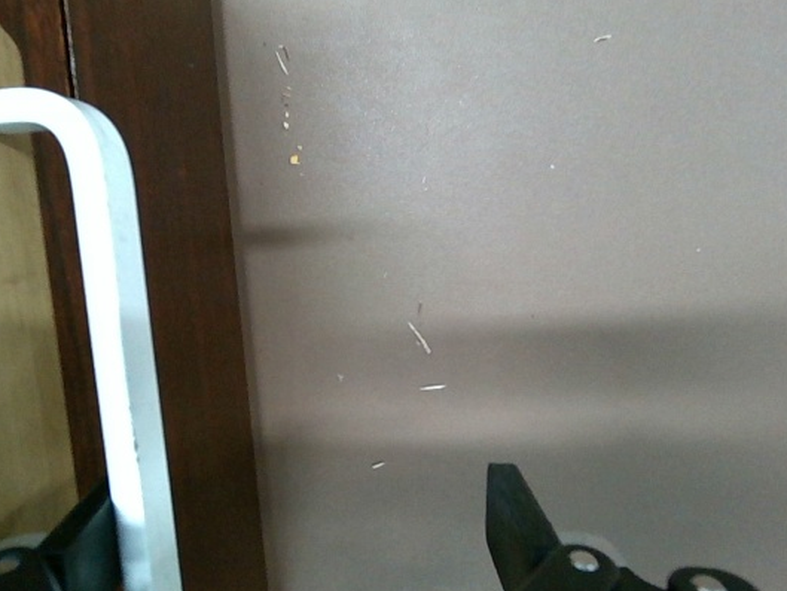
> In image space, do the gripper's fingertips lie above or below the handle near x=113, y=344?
Below
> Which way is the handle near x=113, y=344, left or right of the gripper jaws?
Left!
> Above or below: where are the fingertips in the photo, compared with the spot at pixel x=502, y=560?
Above
